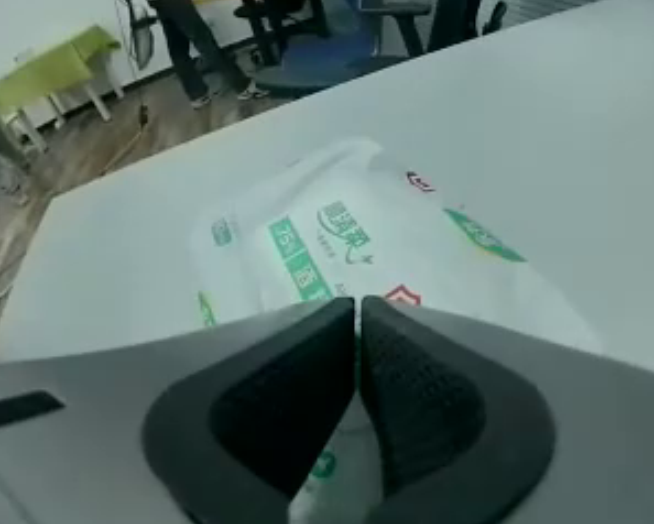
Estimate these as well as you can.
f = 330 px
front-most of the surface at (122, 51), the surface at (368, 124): The surface at (368, 124)
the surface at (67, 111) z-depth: 264.8 cm
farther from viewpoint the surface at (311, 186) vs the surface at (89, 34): The surface at (89, 34)
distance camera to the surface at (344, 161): 17.4 cm
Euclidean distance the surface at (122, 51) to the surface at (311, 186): 353.3 cm
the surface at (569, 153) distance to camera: 18.9 cm
